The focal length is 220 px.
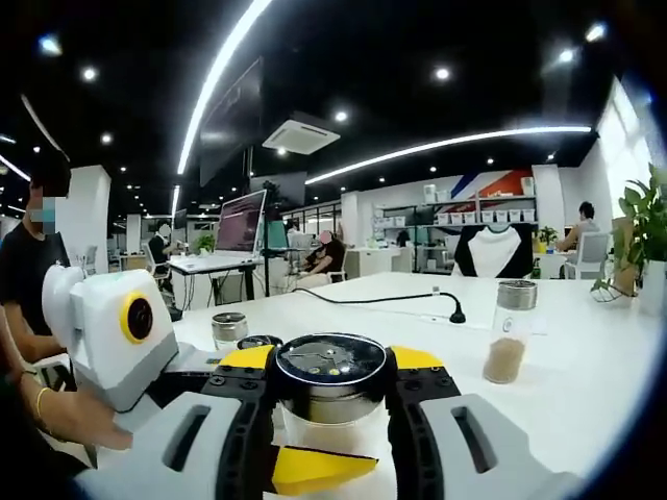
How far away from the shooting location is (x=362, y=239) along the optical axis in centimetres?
567.2

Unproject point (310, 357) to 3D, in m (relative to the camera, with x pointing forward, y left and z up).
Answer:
(0.096, 0.010, -0.051)

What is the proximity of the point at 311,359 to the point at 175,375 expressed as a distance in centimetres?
9.5

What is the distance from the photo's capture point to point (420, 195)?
16.741ft

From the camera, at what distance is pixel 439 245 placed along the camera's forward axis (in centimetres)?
457.2

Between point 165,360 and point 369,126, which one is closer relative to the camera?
point 165,360

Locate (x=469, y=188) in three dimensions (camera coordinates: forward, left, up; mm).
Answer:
(4258, -3220, 1457)

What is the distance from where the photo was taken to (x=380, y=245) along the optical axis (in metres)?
4.19

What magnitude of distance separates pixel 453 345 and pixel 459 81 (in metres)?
3.11

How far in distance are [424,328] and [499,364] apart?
20.9 centimetres

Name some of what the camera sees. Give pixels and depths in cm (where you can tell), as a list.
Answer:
- black cable (458, 316)
- small jar (229, 328): 22.3 cm
- white table (584, 396)
- seasoning bottle (330, 367): 8.8 cm
- person (26, 271)

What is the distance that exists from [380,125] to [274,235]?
2696mm

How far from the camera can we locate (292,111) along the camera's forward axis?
2630 millimetres

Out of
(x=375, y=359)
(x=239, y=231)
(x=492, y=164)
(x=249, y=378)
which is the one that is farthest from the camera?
(x=492, y=164)

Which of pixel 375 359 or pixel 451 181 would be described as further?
pixel 451 181

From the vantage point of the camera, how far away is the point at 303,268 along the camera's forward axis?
7.973 ft

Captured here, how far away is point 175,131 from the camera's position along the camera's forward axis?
2.54 meters

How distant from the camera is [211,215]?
4895mm
